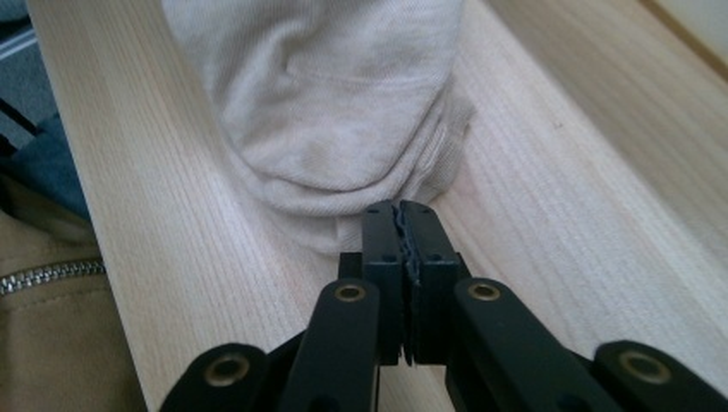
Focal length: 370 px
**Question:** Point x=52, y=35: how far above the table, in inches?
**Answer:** 0.0 in

